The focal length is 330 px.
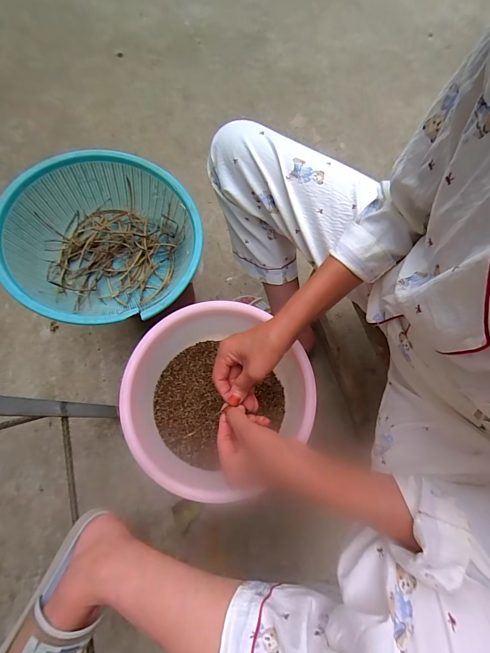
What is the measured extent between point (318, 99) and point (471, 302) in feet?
3.629

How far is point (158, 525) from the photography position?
750 mm

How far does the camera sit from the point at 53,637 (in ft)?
1.447

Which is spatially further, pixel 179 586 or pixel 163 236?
pixel 163 236

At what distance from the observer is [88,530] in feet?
1.711

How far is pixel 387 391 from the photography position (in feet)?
1.620

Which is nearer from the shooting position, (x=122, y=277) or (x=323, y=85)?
(x=122, y=277)

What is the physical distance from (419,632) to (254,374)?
272 millimetres

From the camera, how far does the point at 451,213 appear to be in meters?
0.256

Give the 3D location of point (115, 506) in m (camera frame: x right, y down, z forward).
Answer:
(-0.286, 0.397, 0.751)

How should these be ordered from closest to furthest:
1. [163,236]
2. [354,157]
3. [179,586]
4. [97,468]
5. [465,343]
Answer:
[465,343], [179,586], [163,236], [97,468], [354,157]

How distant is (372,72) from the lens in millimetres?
1076

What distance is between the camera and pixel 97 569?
0.461m

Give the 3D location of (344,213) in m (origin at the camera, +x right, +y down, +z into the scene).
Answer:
(0.152, -0.174, 0.498)

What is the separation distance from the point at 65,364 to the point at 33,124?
29.72 inches

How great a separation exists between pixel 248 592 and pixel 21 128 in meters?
1.288

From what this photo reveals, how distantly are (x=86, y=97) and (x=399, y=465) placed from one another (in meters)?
1.258

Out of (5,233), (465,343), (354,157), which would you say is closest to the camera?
(465,343)

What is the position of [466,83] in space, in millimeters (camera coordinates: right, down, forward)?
(160, -176, 229)

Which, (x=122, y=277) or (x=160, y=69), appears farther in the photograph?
(x=160, y=69)

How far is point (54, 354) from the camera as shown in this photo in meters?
0.847

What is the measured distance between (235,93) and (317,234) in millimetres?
839

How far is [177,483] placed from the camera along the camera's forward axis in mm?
459
